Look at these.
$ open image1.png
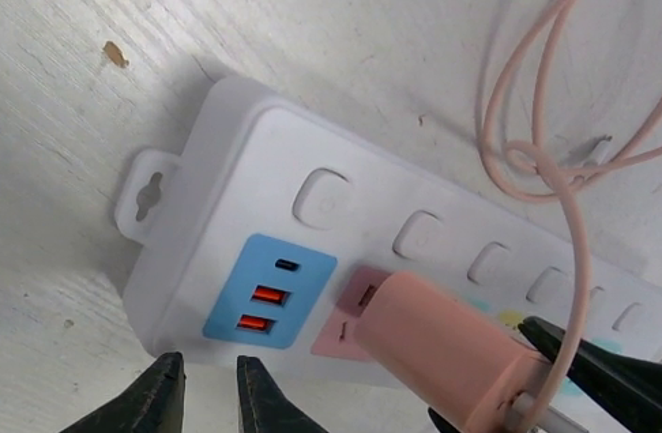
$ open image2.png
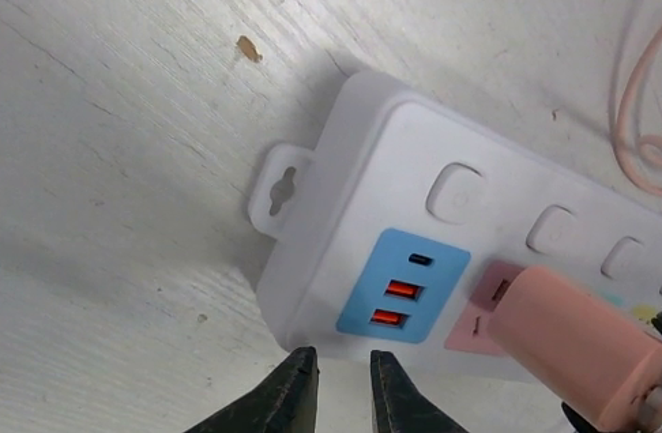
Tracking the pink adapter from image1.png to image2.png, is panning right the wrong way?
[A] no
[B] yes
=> [A] no
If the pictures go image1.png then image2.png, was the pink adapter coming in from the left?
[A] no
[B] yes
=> [B] yes
